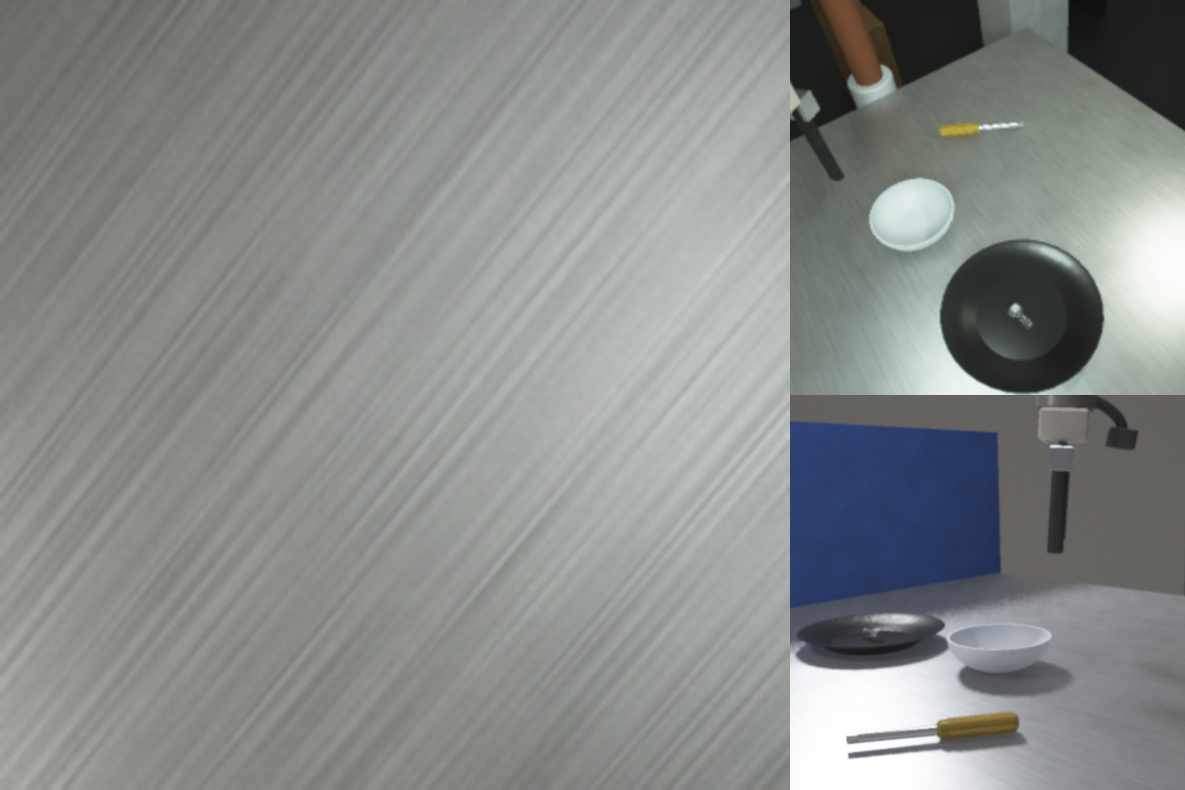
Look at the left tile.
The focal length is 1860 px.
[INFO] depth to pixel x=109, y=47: 25.1 centimeters
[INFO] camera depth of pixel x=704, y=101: 24.3 centimeters
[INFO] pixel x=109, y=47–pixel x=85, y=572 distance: 7.2 centimeters
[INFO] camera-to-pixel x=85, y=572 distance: 26.3 centimeters
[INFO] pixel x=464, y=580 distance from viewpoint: 25.7 centimeters
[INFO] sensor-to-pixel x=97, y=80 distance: 25.2 centimeters
